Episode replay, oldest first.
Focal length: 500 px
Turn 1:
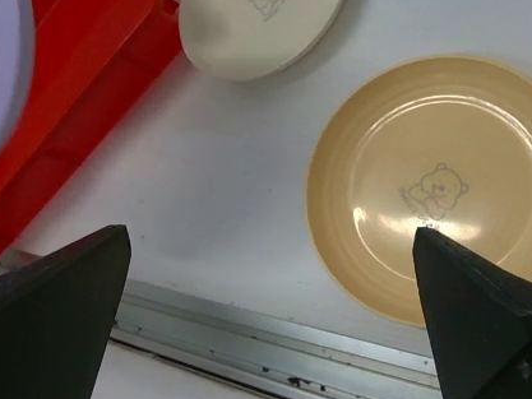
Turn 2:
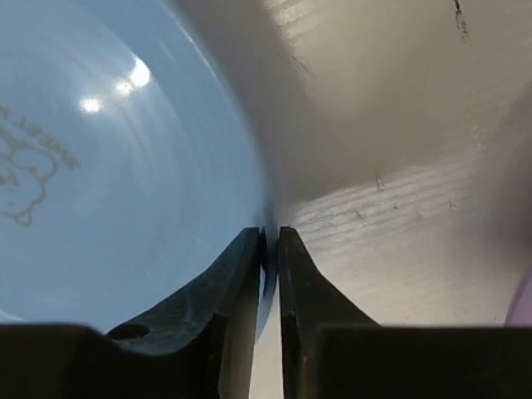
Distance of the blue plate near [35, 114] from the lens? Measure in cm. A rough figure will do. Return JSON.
{"answer_cm": 15}

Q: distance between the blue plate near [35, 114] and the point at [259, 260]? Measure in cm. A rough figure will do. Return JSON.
{"answer_cm": 8}

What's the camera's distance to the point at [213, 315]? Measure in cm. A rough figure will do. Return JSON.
{"answer_cm": 8}

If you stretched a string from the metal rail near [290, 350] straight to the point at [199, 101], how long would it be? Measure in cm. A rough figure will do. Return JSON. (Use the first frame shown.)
{"answer_cm": 27}

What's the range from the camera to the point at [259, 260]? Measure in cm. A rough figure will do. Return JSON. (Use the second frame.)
{"answer_cm": 14}

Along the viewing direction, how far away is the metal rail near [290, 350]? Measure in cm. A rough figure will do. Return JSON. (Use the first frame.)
{"answer_cm": 42}

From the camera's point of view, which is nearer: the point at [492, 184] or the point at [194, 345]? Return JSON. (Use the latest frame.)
{"answer": "point at [194, 345]"}

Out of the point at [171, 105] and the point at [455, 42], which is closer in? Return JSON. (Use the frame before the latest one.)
{"answer": "point at [455, 42]"}

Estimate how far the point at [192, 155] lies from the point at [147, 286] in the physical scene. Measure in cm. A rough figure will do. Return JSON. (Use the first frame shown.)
{"answer_cm": 14}

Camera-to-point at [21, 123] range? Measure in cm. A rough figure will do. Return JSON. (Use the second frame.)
{"answer_cm": 15}

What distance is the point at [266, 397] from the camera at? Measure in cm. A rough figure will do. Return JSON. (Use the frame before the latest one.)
{"answer_cm": 42}

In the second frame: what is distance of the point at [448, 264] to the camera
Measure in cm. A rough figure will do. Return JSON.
{"answer_cm": 16}

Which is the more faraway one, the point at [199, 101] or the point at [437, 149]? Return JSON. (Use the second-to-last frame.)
{"answer": "point at [199, 101]"}

